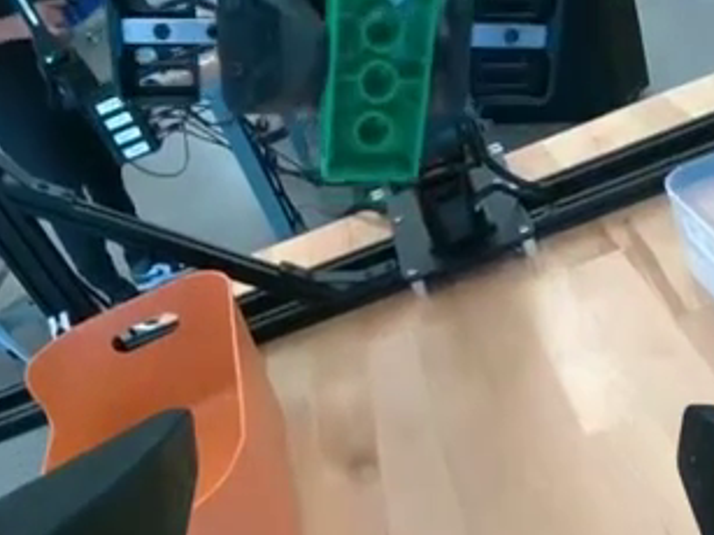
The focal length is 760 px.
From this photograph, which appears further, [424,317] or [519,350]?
[424,317]

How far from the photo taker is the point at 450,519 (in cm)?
46.8

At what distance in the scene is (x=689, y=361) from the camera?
49.9 cm

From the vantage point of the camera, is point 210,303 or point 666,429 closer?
point 666,429

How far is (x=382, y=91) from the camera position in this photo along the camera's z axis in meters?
0.23

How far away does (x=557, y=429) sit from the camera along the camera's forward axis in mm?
495

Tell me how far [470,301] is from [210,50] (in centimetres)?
39.4

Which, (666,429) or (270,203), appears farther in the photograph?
(270,203)

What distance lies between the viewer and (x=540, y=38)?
33.3 cm

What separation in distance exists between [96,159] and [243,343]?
1.66 m

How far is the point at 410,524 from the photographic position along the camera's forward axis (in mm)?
476

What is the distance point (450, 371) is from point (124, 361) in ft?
0.90

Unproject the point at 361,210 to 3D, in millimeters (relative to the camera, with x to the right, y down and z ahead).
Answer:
(7, -64, 860)

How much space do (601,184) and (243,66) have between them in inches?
19.35

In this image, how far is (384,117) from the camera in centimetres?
23.6

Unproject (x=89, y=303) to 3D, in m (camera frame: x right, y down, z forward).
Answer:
(-0.245, 0.034, 0.695)

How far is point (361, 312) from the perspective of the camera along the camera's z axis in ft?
2.29

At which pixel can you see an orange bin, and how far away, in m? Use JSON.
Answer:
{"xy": [243, 529], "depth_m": 0.419}
